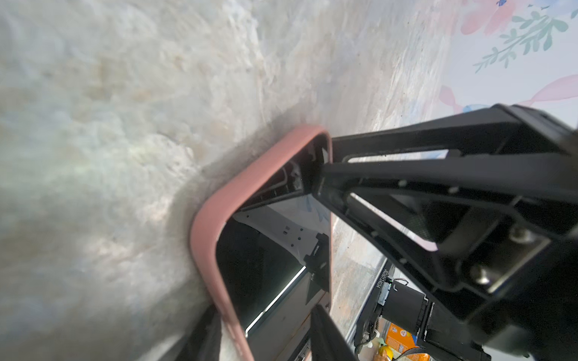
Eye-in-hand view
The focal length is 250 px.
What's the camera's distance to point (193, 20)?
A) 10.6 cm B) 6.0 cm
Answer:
B)
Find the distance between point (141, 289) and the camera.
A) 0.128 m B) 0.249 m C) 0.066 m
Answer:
C)
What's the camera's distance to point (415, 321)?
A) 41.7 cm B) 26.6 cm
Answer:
A)
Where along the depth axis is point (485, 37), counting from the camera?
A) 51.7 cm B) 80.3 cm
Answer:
A)
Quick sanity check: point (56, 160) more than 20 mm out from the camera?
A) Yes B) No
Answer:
A)
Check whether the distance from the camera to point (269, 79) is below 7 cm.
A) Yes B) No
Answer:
B)
